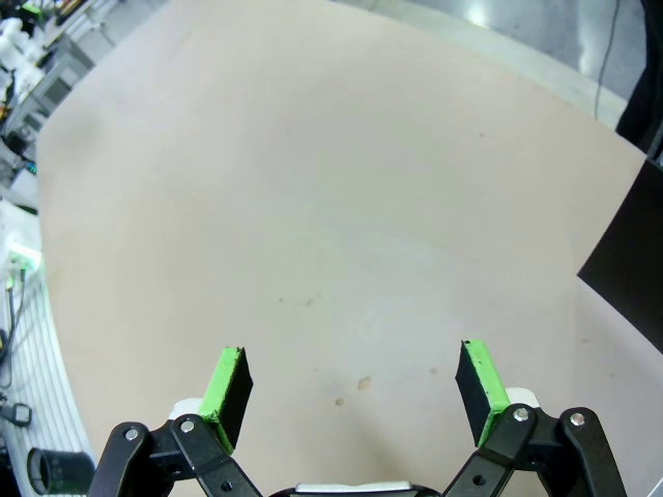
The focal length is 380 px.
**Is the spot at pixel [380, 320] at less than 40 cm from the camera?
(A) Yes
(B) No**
(A) Yes

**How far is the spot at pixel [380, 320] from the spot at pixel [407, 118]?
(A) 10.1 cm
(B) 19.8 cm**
(B) 19.8 cm

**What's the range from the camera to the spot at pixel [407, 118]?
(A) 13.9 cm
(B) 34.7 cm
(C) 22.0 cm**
(B) 34.7 cm

